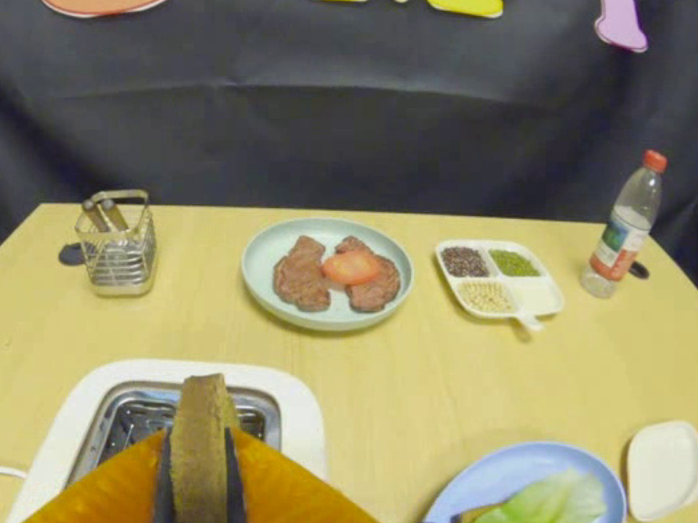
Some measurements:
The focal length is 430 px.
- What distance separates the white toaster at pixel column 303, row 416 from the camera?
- 178 millimeters
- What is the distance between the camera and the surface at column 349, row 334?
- 453 millimeters
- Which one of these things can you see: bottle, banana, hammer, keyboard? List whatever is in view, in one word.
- Bottle
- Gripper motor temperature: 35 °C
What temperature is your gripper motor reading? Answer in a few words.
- 35 °C
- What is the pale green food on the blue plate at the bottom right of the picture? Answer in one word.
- Lettuce
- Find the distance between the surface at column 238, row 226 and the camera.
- 620 millimeters
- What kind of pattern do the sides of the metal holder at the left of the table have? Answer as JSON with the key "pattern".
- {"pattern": "wire grid"}
